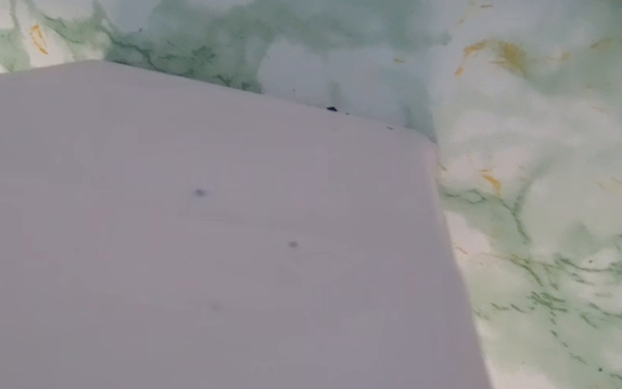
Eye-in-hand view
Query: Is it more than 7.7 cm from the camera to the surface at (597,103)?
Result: Yes.
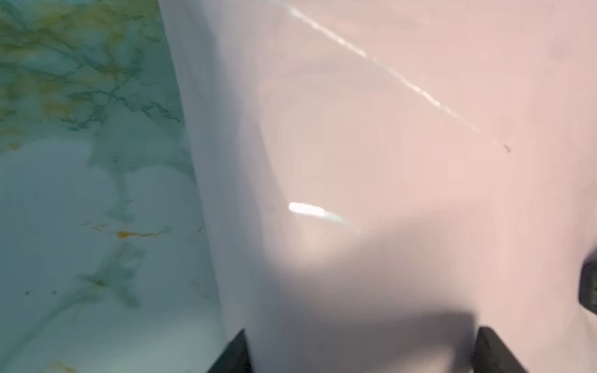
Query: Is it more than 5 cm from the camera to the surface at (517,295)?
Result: Yes.
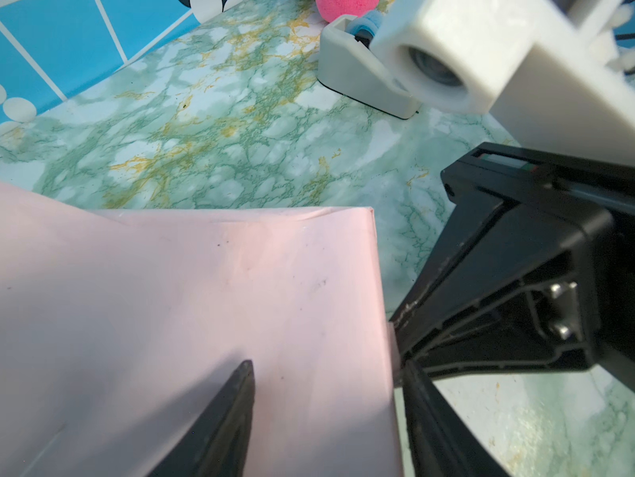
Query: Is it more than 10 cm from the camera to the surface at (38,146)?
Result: Yes.
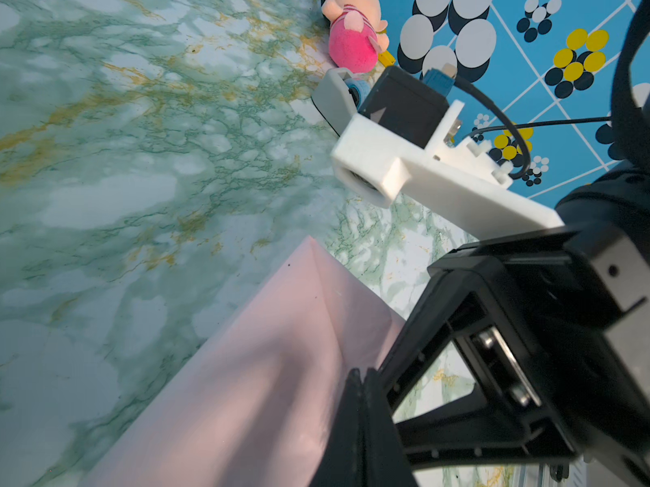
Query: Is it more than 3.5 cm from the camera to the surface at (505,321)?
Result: Yes.
